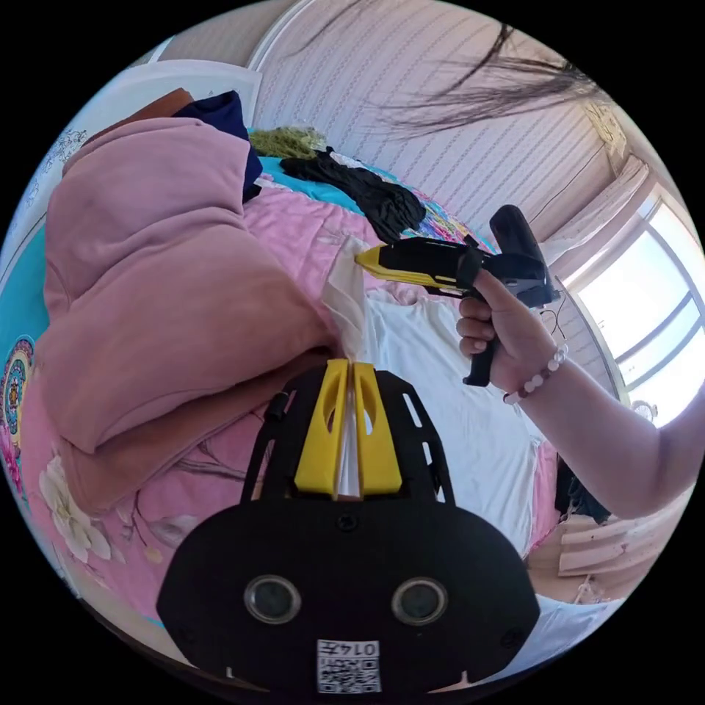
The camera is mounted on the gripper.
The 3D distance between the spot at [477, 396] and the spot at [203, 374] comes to 511mm.
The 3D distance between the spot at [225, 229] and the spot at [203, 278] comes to 133mm.
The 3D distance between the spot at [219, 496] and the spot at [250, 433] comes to 77mm.
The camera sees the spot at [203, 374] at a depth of 164mm.
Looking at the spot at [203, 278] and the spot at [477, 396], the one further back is the spot at [477, 396].
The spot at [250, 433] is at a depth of 198mm.
